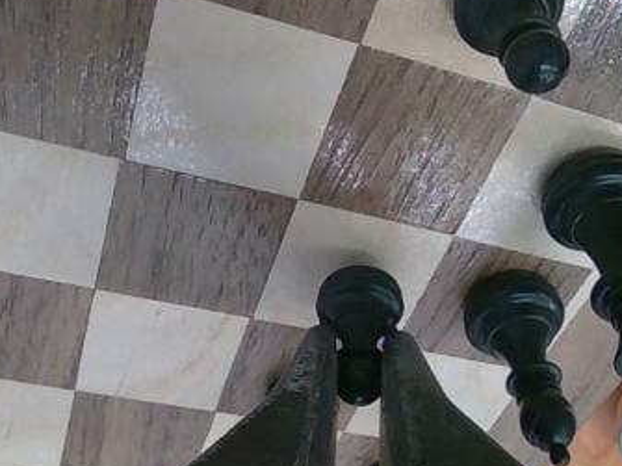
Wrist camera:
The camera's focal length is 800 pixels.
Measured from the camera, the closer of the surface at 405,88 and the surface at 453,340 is the surface at 405,88.
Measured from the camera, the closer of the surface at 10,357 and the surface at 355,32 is the surface at 355,32.
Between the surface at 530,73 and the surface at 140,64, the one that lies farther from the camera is the surface at 140,64.
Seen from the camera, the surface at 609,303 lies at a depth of 11.8 centimetres.
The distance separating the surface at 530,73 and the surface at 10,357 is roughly 11.7 centimetres.
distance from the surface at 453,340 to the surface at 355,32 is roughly 7.3 centimetres
